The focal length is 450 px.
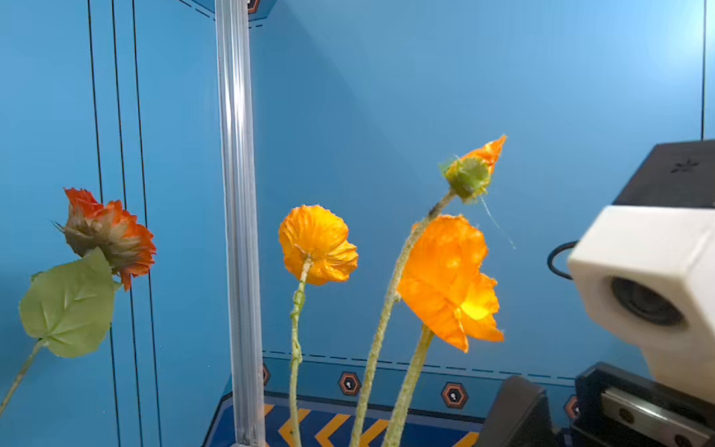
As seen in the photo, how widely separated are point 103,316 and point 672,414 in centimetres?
43.6

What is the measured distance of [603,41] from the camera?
0.651 meters

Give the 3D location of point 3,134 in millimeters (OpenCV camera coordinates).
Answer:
(-400, -92, 536)

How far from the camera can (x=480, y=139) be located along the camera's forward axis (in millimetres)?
721

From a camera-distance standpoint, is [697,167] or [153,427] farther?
[153,427]

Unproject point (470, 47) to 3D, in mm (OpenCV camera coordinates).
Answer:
(183, -261, 725)

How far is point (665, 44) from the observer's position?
62.1cm

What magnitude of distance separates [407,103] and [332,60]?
0.160m

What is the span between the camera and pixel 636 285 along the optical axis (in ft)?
0.352

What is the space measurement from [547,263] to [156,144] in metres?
0.638

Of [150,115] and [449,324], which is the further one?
[150,115]

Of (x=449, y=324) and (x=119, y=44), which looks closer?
(x=449, y=324)

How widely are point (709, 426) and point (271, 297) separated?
0.800 meters

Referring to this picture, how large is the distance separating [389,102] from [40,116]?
0.493 m

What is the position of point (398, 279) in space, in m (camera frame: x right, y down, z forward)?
(0.019, 0.025, 0.201)

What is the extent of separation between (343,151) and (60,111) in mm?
414

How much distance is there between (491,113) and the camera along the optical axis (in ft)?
2.344

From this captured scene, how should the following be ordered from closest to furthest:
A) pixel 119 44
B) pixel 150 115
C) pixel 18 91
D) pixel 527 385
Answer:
pixel 527 385
pixel 18 91
pixel 119 44
pixel 150 115

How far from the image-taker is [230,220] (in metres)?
0.874

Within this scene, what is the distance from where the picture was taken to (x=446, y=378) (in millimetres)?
748

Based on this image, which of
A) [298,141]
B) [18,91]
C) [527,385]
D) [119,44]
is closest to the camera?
[527,385]

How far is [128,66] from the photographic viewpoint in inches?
27.32

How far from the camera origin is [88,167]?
0.630 metres
